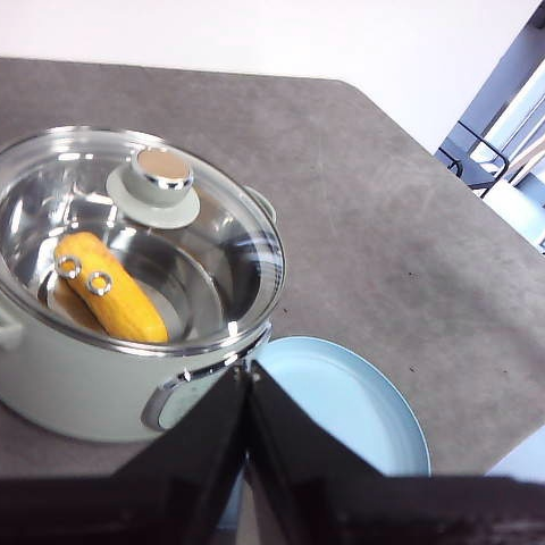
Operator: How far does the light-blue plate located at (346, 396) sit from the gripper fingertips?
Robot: about 42.6 centimetres
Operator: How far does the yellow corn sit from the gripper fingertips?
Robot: about 27.7 centimetres
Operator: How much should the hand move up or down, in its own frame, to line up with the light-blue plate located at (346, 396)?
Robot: 23.5 centimetres down
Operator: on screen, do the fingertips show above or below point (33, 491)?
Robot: above
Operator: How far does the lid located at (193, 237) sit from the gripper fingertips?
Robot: about 37.0 centimetres
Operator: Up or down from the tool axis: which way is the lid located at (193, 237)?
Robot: down
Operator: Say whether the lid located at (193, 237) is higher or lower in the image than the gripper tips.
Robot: higher
